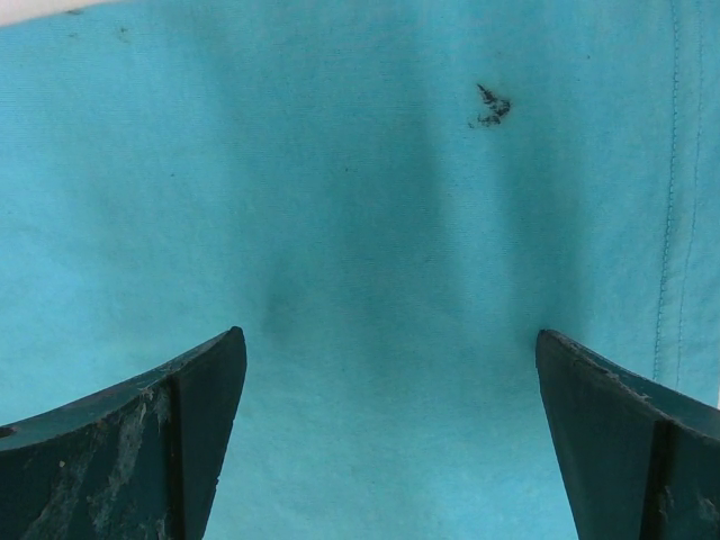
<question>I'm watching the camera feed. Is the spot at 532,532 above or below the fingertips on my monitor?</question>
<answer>The spot at 532,532 appears below the fingertips in the picture.</answer>
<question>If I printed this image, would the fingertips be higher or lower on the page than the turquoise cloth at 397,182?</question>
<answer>In the image, the fingertips appear lower than the turquoise cloth at 397,182.</answer>
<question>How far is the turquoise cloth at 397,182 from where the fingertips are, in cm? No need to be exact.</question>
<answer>About 5cm from the turquoise cloth at 397,182.</answer>
